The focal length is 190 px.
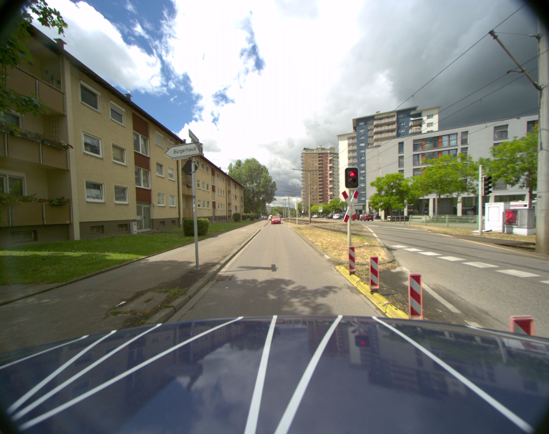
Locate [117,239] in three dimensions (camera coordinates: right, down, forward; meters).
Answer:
(-9.53, 1.20, 11.64)

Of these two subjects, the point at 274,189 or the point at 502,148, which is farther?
the point at 274,189

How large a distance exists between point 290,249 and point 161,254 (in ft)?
18.5

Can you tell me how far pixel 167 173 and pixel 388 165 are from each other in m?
40.2

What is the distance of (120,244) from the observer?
977cm

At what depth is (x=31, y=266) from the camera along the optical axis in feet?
18.2

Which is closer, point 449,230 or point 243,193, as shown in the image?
point 449,230

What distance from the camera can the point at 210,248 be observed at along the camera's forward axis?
31.9 ft

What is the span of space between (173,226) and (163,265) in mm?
15442

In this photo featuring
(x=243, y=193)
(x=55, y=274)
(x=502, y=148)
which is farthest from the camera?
(x=243, y=193)

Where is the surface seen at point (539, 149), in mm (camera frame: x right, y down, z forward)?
(8398, -2216, 6124)

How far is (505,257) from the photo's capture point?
6.58m

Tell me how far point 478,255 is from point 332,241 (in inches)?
228

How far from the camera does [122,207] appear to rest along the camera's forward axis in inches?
531

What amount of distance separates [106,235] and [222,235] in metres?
7.23

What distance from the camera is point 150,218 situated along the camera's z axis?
16.6 metres

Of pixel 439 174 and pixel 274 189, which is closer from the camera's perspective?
pixel 439 174

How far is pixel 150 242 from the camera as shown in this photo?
11055 mm

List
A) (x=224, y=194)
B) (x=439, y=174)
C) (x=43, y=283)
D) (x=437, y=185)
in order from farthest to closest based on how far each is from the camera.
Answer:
(x=224, y=194), (x=437, y=185), (x=439, y=174), (x=43, y=283)

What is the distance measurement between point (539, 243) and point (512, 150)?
11.7m

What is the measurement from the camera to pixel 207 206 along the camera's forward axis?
29.6 meters

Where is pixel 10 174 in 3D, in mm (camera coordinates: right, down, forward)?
(-11823, -1997, 8609)

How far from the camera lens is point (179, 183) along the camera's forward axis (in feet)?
68.9
